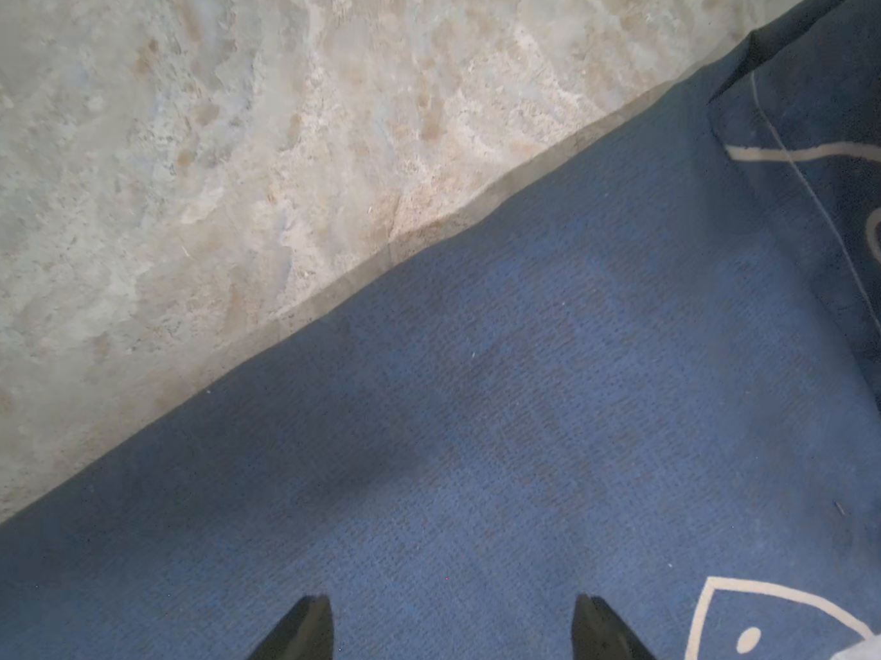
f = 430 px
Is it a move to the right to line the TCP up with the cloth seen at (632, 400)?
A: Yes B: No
A

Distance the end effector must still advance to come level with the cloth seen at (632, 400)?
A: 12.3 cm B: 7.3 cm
B

